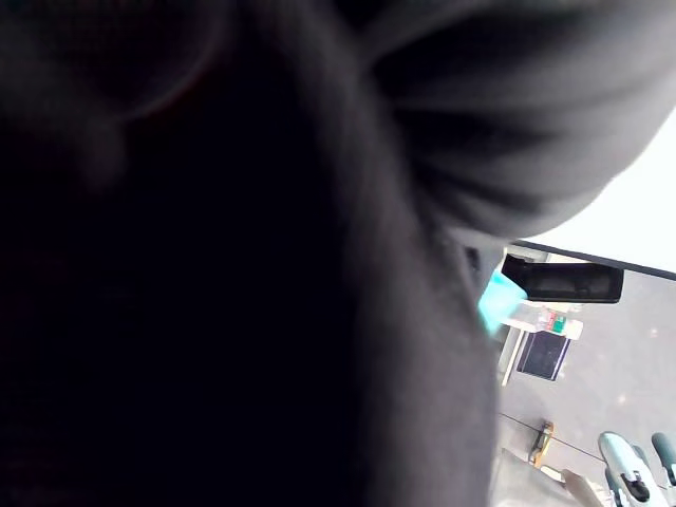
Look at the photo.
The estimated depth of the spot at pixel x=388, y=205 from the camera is 6.6 centimetres.
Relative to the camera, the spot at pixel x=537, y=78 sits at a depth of 5.5 centimetres.
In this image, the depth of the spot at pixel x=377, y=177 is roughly 6.6 centimetres.
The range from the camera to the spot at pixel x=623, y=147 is 6.2 centimetres.
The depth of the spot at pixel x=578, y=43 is 5.0 centimetres.
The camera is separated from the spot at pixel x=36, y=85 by 6.4 centimetres.
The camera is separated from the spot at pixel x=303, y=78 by 6.6 centimetres.
